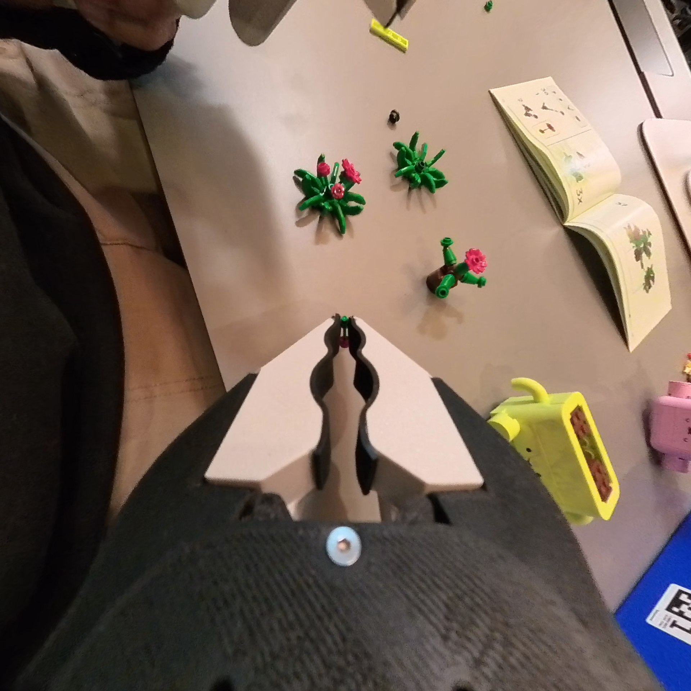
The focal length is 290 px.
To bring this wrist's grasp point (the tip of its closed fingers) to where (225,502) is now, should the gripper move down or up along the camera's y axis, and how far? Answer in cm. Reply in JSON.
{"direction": "down", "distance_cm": 4.7}

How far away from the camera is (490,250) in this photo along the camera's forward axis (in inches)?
8.85

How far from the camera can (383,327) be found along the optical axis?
0.180m

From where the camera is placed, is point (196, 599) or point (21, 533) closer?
point (196, 599)

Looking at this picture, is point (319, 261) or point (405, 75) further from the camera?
point (405, 75)

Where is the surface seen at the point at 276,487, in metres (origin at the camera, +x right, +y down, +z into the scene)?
(-0.015, 0.032, 0.065)

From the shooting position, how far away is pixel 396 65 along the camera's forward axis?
0.223 meters

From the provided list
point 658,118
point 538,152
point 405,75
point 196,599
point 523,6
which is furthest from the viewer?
point 658,118

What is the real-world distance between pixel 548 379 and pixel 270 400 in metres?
0.225

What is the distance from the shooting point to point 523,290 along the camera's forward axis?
23.0 cm

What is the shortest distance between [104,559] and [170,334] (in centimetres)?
13.2

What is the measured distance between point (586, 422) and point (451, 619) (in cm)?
18.1

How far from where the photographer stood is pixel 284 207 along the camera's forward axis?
17.0 cm

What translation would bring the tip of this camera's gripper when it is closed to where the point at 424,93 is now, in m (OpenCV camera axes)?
(0.062, -0.185, 0.076)

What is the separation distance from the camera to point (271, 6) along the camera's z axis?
0.345 ft

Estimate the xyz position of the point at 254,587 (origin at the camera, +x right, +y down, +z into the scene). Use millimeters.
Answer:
(-14, 38, 45)

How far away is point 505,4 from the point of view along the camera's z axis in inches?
11.50

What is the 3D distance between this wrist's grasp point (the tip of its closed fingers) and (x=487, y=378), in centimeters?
11.7

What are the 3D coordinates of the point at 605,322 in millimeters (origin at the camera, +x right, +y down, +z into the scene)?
(234, -21, 261)

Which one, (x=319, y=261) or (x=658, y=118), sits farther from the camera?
(x=658, y=118)

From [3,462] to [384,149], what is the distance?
0.807ft

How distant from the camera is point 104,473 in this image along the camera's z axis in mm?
129

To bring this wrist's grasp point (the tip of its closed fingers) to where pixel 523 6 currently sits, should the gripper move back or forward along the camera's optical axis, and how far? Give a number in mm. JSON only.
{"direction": "forward", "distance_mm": 151}

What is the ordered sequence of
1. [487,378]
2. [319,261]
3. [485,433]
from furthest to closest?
[487,378] > [319,261] > [485,433]

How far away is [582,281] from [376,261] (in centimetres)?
20.5

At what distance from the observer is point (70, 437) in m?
0.122

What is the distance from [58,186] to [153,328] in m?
0.077
